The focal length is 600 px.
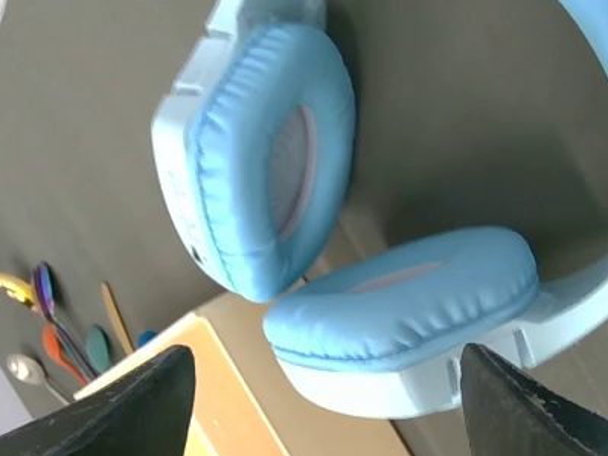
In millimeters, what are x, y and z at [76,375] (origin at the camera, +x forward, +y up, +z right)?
(641, -159, -242)

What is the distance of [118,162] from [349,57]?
0.227 meters

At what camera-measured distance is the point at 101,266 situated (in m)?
0.518

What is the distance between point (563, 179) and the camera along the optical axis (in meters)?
0.224

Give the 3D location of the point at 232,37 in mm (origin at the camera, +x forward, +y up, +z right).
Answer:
(229, 70, -26)

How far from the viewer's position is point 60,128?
1.563 ft

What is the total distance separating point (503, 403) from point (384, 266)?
0.152 meters

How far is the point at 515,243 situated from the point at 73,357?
537 mm

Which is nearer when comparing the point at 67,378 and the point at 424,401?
the point at 424,401

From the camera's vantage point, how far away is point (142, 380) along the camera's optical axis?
11.5 centimetres

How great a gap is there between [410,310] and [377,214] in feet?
0.359

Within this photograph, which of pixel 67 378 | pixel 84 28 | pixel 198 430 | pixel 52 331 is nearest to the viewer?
pixel 198 430

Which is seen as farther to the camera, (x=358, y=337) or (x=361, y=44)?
(x=361, y=44)

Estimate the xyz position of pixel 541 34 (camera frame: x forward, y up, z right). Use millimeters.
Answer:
(212, 69, 85)

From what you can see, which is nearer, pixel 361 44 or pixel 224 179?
pixel 224 179

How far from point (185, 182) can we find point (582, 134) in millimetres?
148

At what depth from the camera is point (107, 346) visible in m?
0.560

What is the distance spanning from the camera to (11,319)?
29.16 inches

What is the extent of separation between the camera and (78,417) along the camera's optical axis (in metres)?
0.096

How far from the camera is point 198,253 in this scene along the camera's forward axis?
0.261 meters

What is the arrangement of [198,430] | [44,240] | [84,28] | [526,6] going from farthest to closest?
1. [44,240]
2. [84,28]
3. [198,430]
4. [526,6]

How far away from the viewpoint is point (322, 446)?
0.305m

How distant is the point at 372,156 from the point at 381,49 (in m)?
0.048
